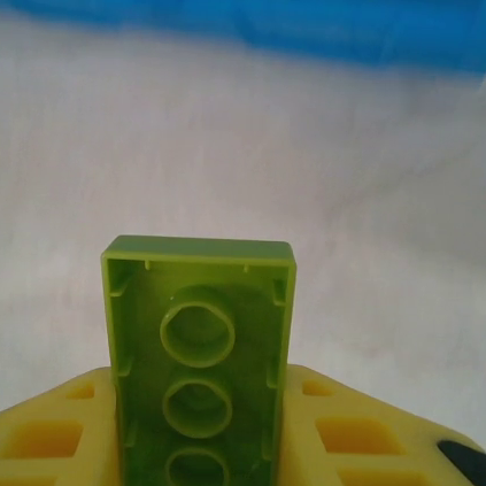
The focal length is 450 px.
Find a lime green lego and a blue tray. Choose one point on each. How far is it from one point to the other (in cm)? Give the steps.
Lime green lego: at (200, 308), depth ≈ 7.8 cm
Blue tray: at (438, 7), depth ≈ 17.7 cm
Gap across the image ≈ 13.9 cm
Depth gap = 17.7 - 7.8 = 9.9 cm
Total distance = √(gap across the image² + depth gap²) = √(13.9² + 9.9²) = 17.1 cm
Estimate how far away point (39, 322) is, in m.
0.285
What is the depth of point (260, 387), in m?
0.080
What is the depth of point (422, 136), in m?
0.224
